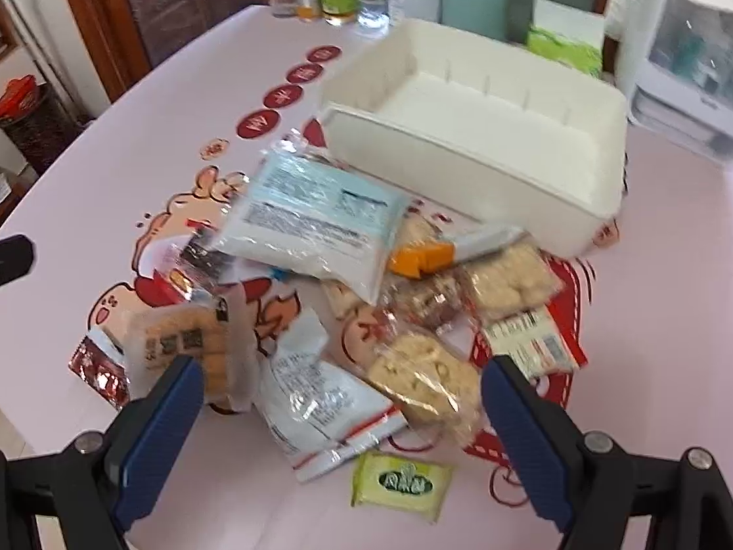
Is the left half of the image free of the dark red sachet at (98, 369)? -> No
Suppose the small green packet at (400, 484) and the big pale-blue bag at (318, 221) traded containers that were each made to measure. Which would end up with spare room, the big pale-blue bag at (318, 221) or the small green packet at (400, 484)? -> The small green packet
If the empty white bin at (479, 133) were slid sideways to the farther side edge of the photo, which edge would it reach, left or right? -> Left
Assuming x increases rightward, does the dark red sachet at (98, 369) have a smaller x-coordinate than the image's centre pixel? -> Yes
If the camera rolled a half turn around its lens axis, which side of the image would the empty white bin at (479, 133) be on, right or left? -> Left
